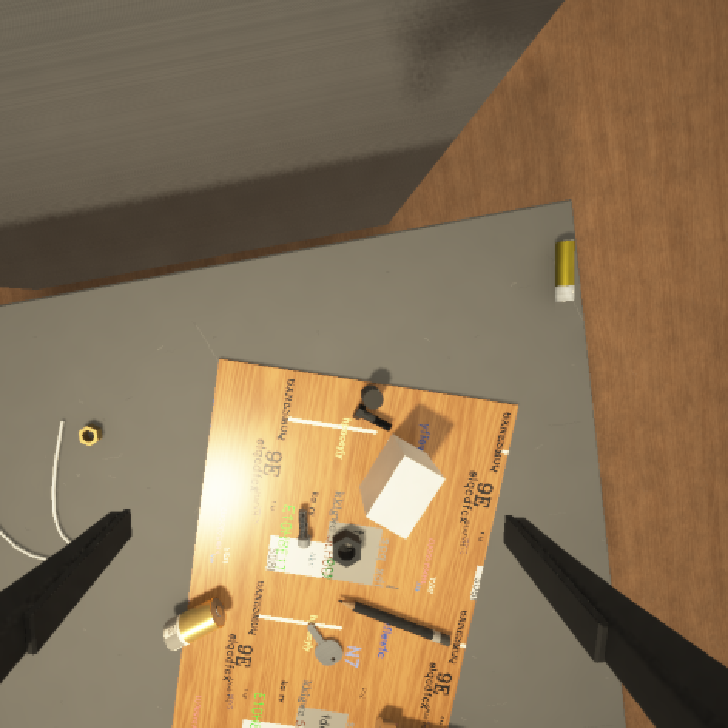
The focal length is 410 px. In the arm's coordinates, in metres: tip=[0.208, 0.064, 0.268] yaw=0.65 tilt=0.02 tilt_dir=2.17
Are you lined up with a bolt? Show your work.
Bolt: at (370, 417)
Spot straight below the gripper: (320, 368)
Error right in the picture ≈ 0.045 m
Error up in the picture ≈ -0.039 m
Picture right, in the arm's axes = (cos(yaw), sin(yaw)) = (cos(0.65), sin(0.65)) = (0.796, 0.605)
Picture up, in the arm's axes = (-sin(yaw), cos(yaw)) = (-0.605, 0.796)
Move = error right × picture right + error up × picture up = 0.045 × (0.796, 0.605) + (-0.039) × (-0.605, 0.796) = (0.059, -0.004) m
New position = tip + move = (0.208, 0.064) + (0.059, -0.004) = (0.267, 0.060) m
Length of the move = √(0.059² + (-0.004)²) = 0.059 m
Lined up (within 0.02 m)? 0.059 ≥ 0.02, so no
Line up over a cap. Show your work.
Cap: at (372, 397)
Spot straight below the gripper: (320, 368)
Error right in the picture ≈ 0.045 m
Error up in the picture ≈ -0.019 m
Picture right, in the arm's axes = (cos(yaw), sin(yaw)) = (cos(0.65), sin(0.65)) = (0.796, 0.605)
Picture up, in the arm's axes = (-sin(yaw), cos(yaw)) = (-0.605, 0.796)
Move = error right × picture right + error up × picture up = 0.045 × (0.796, 0.605) + (-0.019) × (-0.605, 0.796) = (0.047, 0.012) m
New position = tip + move = (0.208, 0.064) + (0.047, 0.012) = (0.255, 0.076) m
Length of the move = √(0.047² + 0.012²) = 0.049 m
Lined up before moving (within 0.02 m)? 0.049 ≥ 0.02, so no
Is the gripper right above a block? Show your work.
Block: at (400, 486)
Spot straight below the gripper: (320, 368)
Error right in the picture ≈ 0.064 m
Error up in the picture ≈ -0.083 m
Picture right, in the arm's axes = (cos(yaw), sin(yaw)) = (cos(0.65), sin(0.65)) = (0.796, 0.605)
Picture up, in the arm's axes = (-sin(yaw), cos(yaw)) = (-0.605, 0.796)
Move = error right × picture right + error up × picture up = 0.064 × (0.796, 0.605) + (-0.083) × (-0.605, 0.796) = (0.101, -0.027) m
New position = tip + move = (0.208, 0.064) + (0.101, -0.027) = (0.309, 0.037) m
Length of the move = √(0.101² + (-0.027)²) = 0.105 m
Lined up (within 0.02 m)? 0.105 ≥ 0.02, so no
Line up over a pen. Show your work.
Pen: at (398, 622)
Spot straight below the gripper: (320, 368)
Error right in the picture ≈ 0.079 m
Error up in the picture ≈ -0.237 m
Picture right, in the arm's axes = (cos(yaw), sin(yaw)) = (cos(0.65), sin(0.65)) = (0.796, 0.605)
Picture up, in the arm's axes = (-sin(yaw), cos(yaw)) = (-0.605, 0.796)
Move = error right × picture right + error up × picture up = 0.079 × (0.796, 0.605) + (-0.237) × (-0.605, 0.796) = (0.206, -0.141) m
New position = tip + move = (0.208, 0.064) + (0.206, -0.141) = (0.414, -0.077) m
Length of the move = √(0.206² + (-0.141)²) = 0.250 m
Lined up before moving (within 0.02 m)? 0.250 ≥ 0.02, so no
